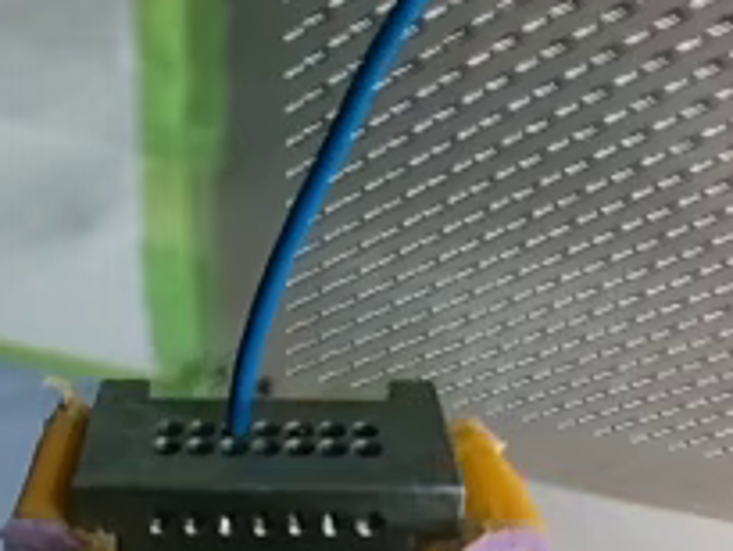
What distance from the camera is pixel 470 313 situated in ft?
1.903

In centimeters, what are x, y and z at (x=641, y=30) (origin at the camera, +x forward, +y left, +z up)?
(44.7, -10.9, 9.8)

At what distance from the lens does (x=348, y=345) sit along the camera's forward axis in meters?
0.618

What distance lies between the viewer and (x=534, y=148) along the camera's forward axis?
0.494 metres

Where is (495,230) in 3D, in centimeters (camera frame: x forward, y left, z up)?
(53.5, -6.2, 2.2)

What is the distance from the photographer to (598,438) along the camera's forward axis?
0.639 m

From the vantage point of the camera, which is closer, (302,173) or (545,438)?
(302,173)

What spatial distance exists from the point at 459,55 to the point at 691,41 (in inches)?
3.59

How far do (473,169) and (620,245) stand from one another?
0.080 metres

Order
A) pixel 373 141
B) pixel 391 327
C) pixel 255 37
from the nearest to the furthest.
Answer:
pixel 255 37 → pixel 373 141 → pixel 391 327

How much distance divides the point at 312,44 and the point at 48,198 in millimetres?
195

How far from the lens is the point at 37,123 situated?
1.779 ft

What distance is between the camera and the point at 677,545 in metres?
0.706

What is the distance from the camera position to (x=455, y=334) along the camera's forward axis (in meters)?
0.594

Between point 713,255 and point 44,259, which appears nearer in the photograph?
point 713,255

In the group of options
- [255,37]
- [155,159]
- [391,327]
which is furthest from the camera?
[391,327]

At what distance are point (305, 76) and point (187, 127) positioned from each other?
71 mm

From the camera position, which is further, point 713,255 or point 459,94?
point 713,255

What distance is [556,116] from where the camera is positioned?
47.9 centimetres

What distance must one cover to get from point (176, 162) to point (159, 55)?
6.5 cm

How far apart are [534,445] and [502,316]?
0.373 ft

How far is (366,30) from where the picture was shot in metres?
0.463

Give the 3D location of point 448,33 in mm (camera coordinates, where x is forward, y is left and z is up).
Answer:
(458, -34, 101)
